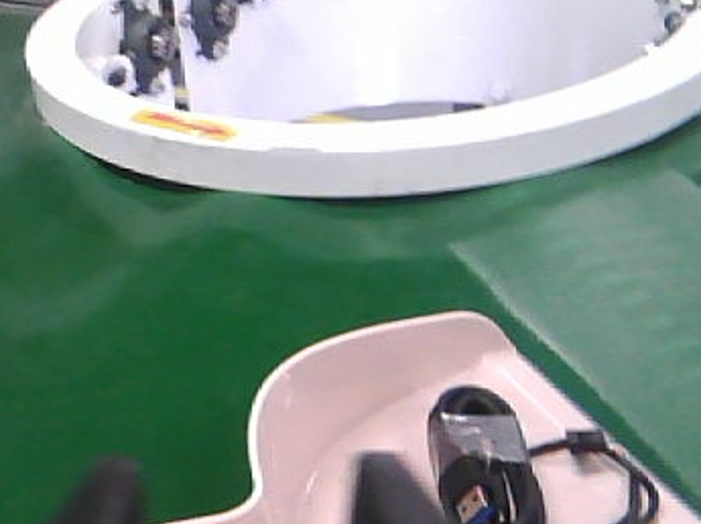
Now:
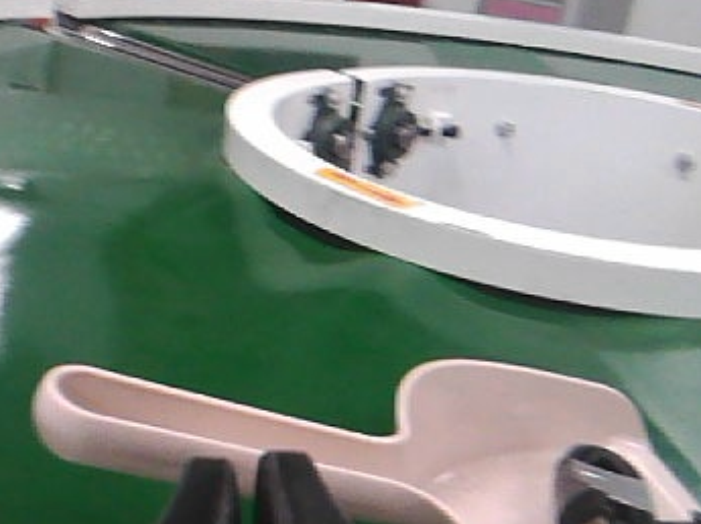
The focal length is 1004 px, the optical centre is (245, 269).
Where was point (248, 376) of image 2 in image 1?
[110, 393]
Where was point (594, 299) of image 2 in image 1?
[440, 183]
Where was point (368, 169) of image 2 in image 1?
[198, 55]
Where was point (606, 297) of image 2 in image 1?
[451, 178]
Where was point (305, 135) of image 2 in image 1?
[120, 46]
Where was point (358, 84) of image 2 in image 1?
out of view
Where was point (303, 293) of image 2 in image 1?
[150, 264]
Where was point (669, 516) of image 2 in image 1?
[548, 436]
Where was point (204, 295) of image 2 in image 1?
[47, 301]
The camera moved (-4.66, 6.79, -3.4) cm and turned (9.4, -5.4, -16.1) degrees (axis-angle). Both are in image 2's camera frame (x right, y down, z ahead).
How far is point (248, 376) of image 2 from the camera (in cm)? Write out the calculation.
Match in image 1: (110, 393)
Lens distortion: small
Corrected for the turn = (110, 393) rotated by (-9.4, 5.4, 16.1) degrees = (149, 530)
Parallax in y = 530 − 376 = 154 px
Pixels from centre = 530 − 269 = 261 px
Depth = (focal length × move down − pixels from centre × move ahead) / parallax = (1004 × 6.79 − 261 × (-3.4)) / 154 = (6817.16 − (-887.4)) / 154 = 7704.56 / 154 = 50.0 cm
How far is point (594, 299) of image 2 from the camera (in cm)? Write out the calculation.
Match in image 1: (440, 183)
Lens distortion: small
Corrected for the turn = (440, 183) rotated by (-9.4, 5.4, 16.1) degrees = (534, 419)
Parallax in y = 419 − 299 = 120 px
Pixels from centre = 419 − 269 = 150 px
Depth = (focal length × move down − pixels from centre × move ahead) / parallax = (1004 × 6.79 − 150 × (-3.4)) / 120 = (6817.16 − (-510)) / 120 = 7327.16 / 120 = 61.1 cm
